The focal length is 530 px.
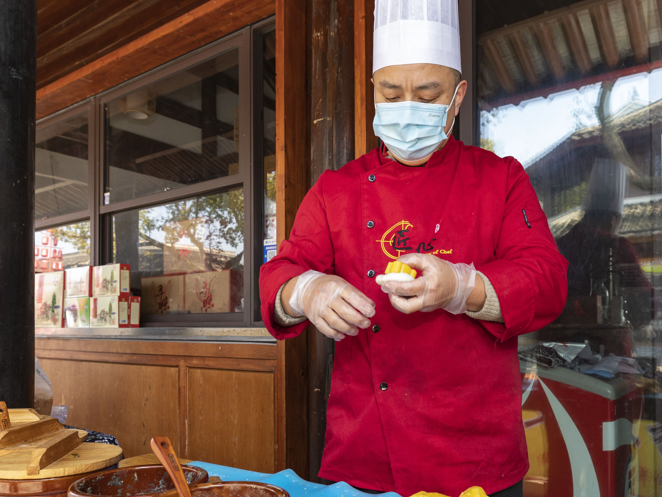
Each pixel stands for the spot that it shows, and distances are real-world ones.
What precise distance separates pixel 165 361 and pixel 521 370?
2.54m

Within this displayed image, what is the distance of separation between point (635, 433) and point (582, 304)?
0.58 meters

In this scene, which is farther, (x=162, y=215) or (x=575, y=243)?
(x=162, y=215)

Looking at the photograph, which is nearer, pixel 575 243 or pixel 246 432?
pixel 575 243

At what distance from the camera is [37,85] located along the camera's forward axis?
5.87 meters

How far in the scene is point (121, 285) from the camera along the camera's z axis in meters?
4.29

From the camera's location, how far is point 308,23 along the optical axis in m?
3.33

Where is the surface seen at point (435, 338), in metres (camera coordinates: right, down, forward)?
(0.27, 0.23, 1.32)

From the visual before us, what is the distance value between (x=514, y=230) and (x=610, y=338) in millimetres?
1149

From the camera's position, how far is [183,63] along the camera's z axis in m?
4.31

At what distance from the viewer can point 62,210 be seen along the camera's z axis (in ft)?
18.2

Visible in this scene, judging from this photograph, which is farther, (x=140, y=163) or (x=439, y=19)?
(x=140, y=163)

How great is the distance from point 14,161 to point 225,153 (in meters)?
2.43

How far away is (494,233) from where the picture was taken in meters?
1.37

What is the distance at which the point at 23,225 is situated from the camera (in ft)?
5.18

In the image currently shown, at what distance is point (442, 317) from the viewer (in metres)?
1.32

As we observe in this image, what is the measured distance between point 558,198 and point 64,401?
4400 millimetres

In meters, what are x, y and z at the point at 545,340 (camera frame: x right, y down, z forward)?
(0.97, 0.42, 2.28)

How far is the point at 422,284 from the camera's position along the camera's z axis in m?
1.04

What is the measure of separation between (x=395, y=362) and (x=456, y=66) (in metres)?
0.83

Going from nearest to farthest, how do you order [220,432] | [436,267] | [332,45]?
[436,267]
[332,45]
[220,432]

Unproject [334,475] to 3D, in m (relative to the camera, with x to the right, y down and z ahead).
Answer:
(0.01, 0.61, 1.39)

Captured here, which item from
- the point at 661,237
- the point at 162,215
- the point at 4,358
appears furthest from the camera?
the point at 162,215
